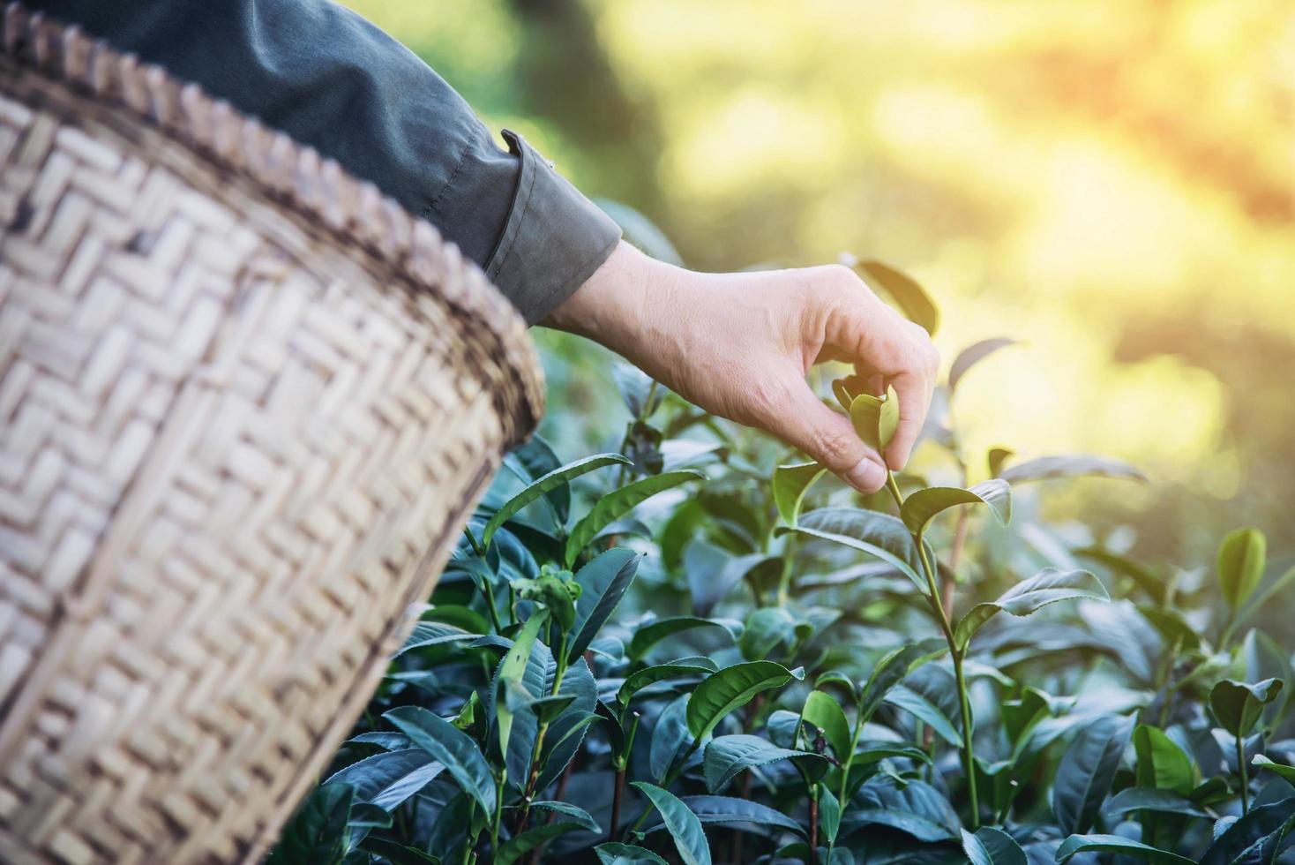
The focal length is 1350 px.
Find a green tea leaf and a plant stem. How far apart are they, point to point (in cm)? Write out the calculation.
Green tea leaf: at (1071, 469), depth ~ 70.3 cm
Plant stem: at (957, 679), depth ~ 56.5 cm
Difference in the image plane ~ 12.4 cm
Depth difference = 70.3 - 56.5 = 13.8 cm
Total distance = sqrt(difference in the image plane**2 + depth difference**2) = sqrt(12.4**2 + 13.8**2) = 18.6 cm
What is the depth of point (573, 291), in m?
0.612
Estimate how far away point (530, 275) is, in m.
0.600
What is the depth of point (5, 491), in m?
0.390
